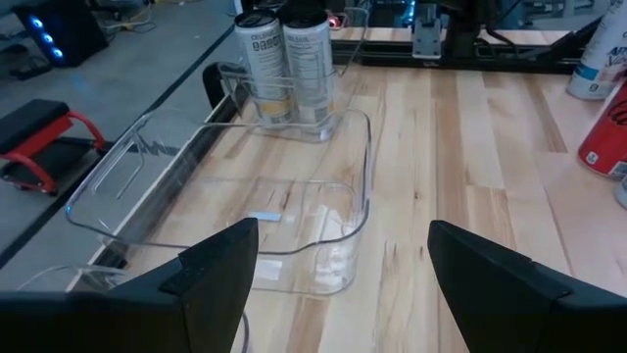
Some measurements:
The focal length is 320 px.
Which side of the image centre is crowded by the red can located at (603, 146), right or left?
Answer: Right.
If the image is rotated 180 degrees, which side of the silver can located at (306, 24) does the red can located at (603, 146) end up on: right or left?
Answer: Left.
